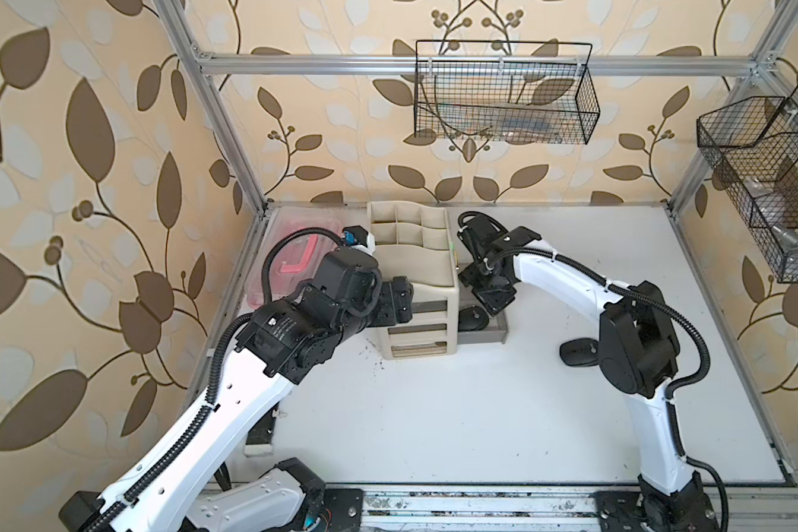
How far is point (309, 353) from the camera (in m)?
0.461
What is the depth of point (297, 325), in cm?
46.4
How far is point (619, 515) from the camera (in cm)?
74.1
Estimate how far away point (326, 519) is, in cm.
73.2
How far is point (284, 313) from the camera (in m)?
0.474
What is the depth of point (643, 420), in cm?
60.4
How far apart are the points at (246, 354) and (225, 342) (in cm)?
2.5
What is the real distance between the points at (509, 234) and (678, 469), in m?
0.422
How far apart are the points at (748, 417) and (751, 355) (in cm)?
15.5
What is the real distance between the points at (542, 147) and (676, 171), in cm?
38.1
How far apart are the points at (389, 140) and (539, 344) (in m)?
0.615
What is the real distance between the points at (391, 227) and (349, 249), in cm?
28.7
